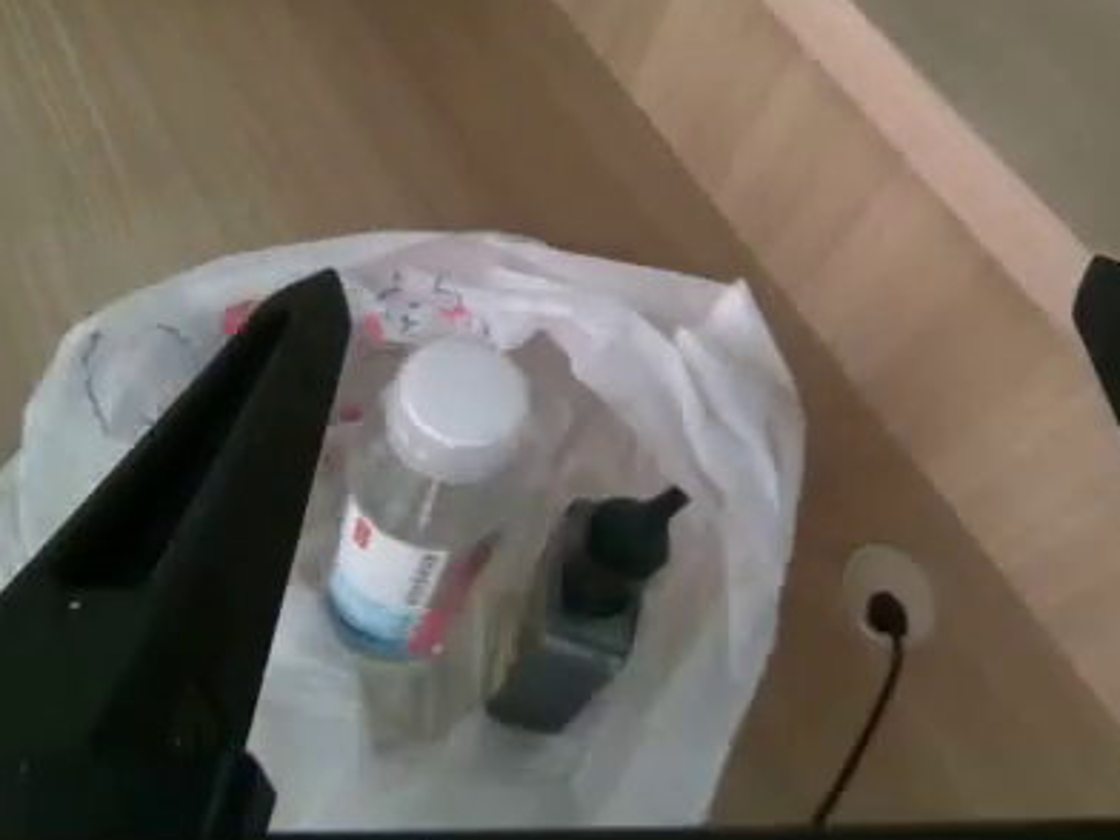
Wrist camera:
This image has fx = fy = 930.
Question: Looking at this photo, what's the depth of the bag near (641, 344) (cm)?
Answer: 38.9 centimeters or so.

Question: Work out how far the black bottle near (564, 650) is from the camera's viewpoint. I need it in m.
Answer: Close to 0.335 meters.

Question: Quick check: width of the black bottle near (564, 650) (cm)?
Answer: Maybe 4.1 centimeters.

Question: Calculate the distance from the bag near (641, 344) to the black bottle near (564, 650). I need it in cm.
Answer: Looks like 12.6 centimeters.

